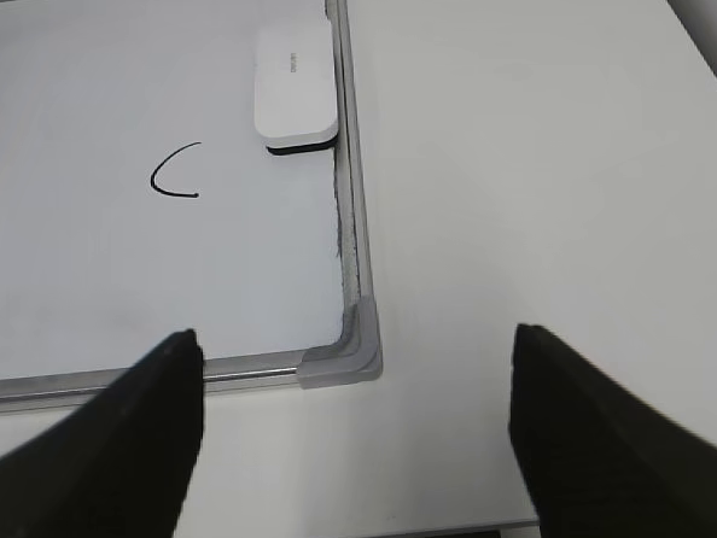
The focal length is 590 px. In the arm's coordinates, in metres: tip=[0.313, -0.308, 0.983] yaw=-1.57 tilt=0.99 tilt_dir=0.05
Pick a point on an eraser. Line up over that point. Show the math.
Eraser: pixel (293, 86)
Going straight down, the gripper lands at: (381, 512)
Error right in the image ≈ -0.053 m
Error up in the image ≈ 0.291 m
Image right, in the arm's axes = (cos(yaw), sin(yaw)) = (cos(-1.57), sin(-1.57)) = (0.001, -1.000)
Image up, in the arm's axes = (-sin(yaw), cos(yaw)) = (1.000, 0.001)
Move = error right × image right + error up × image up = -0.053 × (0.001, -1.000) + 0.291 × (1.000, 0.001) = (0.291, 0.053) m
Target = tip + move = (0.313, -0.308) + (0.291, 0.053) = (0.604, -0.255) m
Length of the move = √(0.291² + 0.053²) = 0.296 m
Already lined up (within 0.02 m)? 0.296 ≥ 0.02, so no
